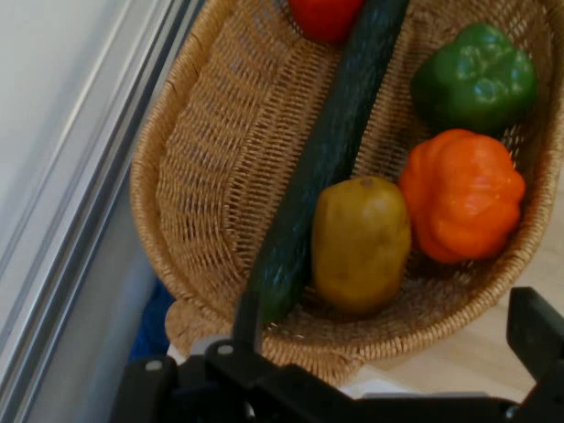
Q1. the depth at the long dark cucumber at <338, 137>? Answer in a sentence.
A1. The camera depth at the long dark cucumber at <338, 137> is 38.3 centimetres.

Q2. distance between the yellowish-brown potato at <361, 243> and the orange pumpkin at <463, 193>? Answer in a sentence.
A2. The estimated distance from the orange pumpkin at <463, 193> to the yellowish-brown potato at <361, 243> is 6.6 centimetres.

Q3. Estimate, in the real 3D scene, the distance from the green pepper at <476, 78> to the long dark cucumber at <338, 137>. Answer in a sentence.
A3. The distance from the green pepper at <476, 78> to the long dark cucumber at <338, 137> is 9.5 centimetres.

Q4. depth from camera for the yellowish-brown potato at <361, 243>
Answer in a sentence.
A4. Seen from the camera, the yellowish-brown potato at <361, 243> lies at a depth of 31.9 centimetres.

Q5. which is deeper the green pepper at <476, 78> or point <240, 216>
Answer in a sentence.
A5. Of the green pepper at <476, 78> and point <240, 216>, the more remote from the camera is point <240, 216>.

Q6. Distance, point <240, 216> to point <504, 204>? Tell me briefly.
A6. Straight-line distance, point <240, 216> to point <504, 204>: 18.8 centimetres.

